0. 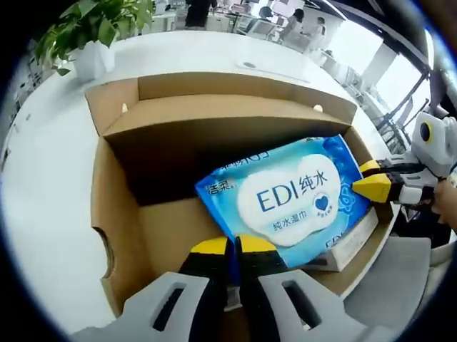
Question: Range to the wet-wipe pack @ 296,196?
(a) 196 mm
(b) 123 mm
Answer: b

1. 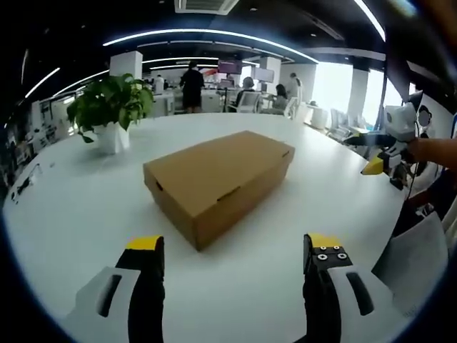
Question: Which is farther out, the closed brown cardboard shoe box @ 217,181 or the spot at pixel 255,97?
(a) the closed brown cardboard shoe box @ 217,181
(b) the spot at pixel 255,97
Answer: b

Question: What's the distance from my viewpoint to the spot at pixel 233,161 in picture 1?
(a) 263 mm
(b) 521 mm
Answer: a

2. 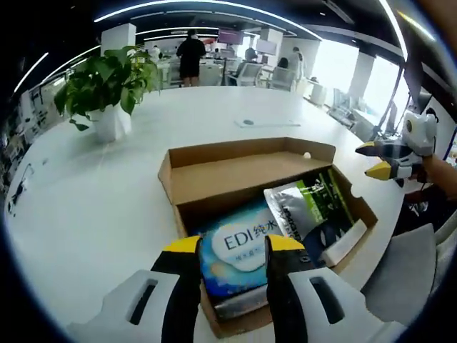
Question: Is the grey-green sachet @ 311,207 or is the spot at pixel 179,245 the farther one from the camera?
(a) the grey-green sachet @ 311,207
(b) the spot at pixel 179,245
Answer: a

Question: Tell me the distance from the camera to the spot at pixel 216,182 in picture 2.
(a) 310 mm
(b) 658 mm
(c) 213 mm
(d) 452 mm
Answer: c

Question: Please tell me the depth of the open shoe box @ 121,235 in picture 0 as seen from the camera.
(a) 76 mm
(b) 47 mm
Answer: a

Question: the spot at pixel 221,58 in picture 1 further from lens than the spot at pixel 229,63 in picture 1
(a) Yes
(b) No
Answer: a

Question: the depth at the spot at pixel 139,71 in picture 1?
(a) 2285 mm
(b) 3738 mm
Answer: b

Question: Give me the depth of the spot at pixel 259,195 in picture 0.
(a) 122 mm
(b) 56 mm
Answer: a

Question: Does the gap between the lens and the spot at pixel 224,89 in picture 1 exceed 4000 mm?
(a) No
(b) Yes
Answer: a

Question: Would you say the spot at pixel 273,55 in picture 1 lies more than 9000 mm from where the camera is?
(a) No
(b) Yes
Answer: a

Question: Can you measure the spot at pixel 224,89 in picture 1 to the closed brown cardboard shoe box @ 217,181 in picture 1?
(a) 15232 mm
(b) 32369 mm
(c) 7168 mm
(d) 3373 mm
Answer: d

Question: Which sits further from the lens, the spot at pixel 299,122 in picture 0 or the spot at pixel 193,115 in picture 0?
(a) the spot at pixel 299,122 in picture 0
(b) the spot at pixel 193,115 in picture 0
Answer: a

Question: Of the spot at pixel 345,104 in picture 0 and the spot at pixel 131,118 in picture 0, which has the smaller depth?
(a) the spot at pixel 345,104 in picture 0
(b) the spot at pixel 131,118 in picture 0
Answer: b

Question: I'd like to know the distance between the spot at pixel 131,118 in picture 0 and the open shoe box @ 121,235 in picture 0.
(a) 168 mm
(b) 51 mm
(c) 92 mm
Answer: c

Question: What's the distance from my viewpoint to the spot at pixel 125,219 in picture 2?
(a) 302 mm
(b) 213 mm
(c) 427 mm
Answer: b

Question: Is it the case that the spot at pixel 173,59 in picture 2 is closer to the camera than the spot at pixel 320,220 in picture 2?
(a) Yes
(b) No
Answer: b

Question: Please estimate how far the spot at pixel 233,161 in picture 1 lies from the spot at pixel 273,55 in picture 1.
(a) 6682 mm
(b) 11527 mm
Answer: a

